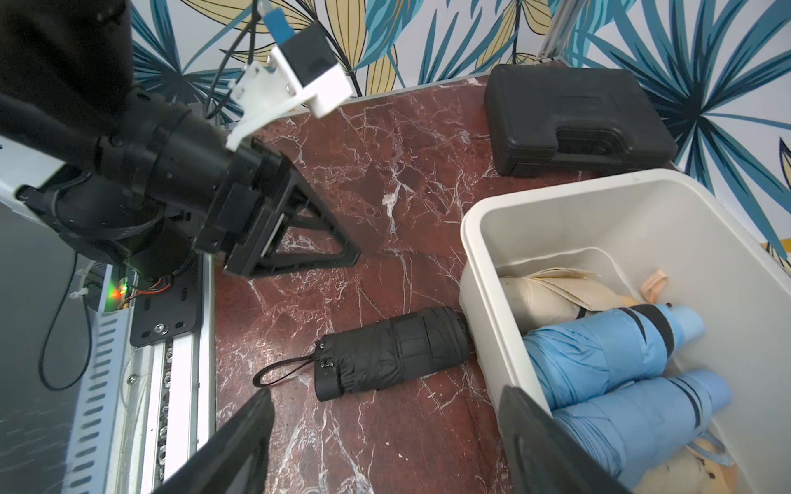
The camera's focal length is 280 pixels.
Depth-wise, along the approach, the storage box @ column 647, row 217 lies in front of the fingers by 190 mm.
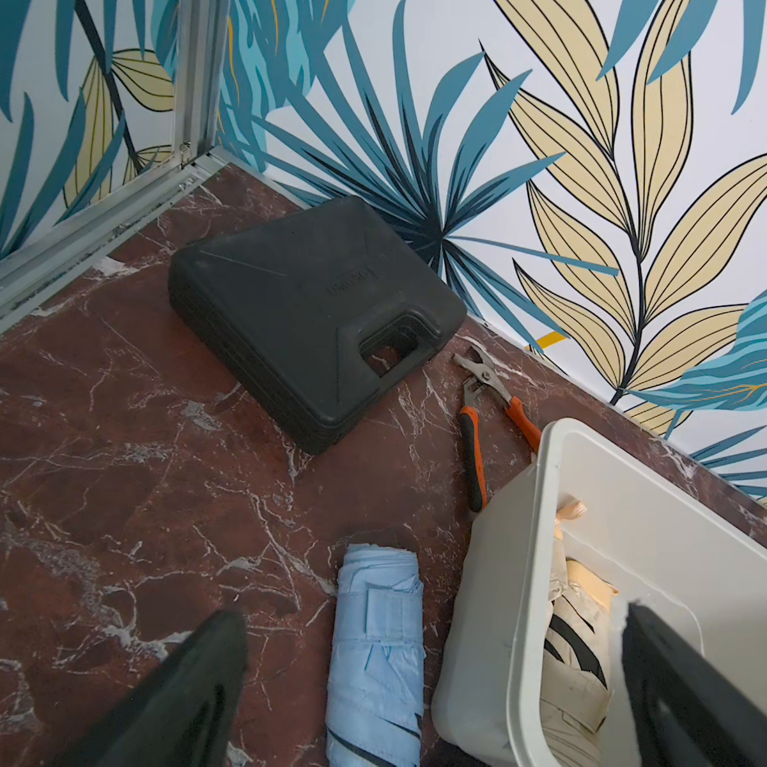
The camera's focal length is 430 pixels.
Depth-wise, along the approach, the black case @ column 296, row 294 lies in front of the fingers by 302 mm.
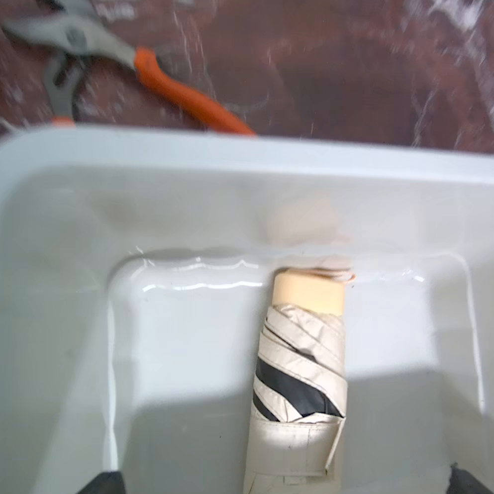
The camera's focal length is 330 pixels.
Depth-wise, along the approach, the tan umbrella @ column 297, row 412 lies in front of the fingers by 100 mm.
